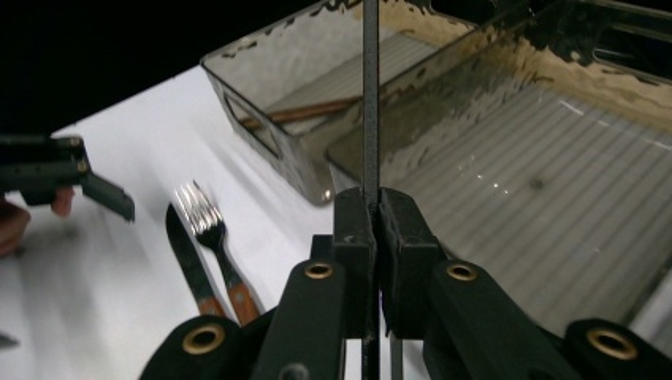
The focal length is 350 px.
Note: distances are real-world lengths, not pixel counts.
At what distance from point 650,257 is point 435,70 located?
18.3 cm

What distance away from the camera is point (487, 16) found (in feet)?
1.118

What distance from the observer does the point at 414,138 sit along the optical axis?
0.260 m

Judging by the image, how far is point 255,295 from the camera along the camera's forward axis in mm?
233

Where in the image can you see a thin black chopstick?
[370, 95]

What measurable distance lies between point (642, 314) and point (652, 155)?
5.31 inches

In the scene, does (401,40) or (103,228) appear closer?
(103,228)

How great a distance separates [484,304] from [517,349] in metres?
0.010

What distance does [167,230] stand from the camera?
10.91 inches

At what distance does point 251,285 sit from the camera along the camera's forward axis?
0.780ft

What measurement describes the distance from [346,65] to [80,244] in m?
0.315

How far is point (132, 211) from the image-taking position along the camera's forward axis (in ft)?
0.803

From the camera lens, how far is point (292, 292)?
0.063 metres

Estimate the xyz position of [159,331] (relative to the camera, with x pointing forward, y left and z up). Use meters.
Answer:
(0.227, 0.117, -0.093)

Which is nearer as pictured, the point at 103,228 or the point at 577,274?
the point at 577,274

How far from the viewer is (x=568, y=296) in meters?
0.201

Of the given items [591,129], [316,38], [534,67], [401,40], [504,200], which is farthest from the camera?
[401,40]

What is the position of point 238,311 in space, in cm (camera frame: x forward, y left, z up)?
(21.8, 6.1, -7.6)
